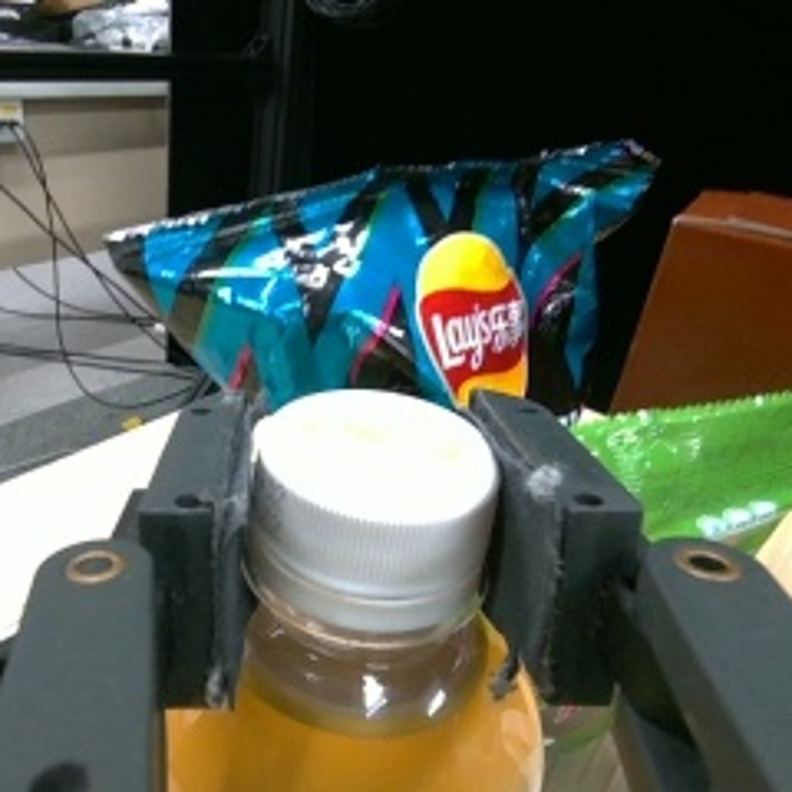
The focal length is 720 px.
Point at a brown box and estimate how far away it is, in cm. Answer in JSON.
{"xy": [767, 262], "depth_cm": 19.2}
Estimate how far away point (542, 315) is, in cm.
23.3
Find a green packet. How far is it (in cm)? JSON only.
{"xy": [707, 460], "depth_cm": 17.6}
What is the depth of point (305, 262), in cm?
18.1
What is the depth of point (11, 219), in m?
1.477
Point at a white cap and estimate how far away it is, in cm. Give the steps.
Location: (374, 496)
Edge pixels: (254, 503), (491, 519)
Apparent size = sqrt((491 - 254)^2 + (519 - 503)^2) = 238 px
Physical size ≈ 2.7 cm
Distance from the camera = focal length * physical size / apparent size = 720 * 2.7 / 238 = 8.2 cm
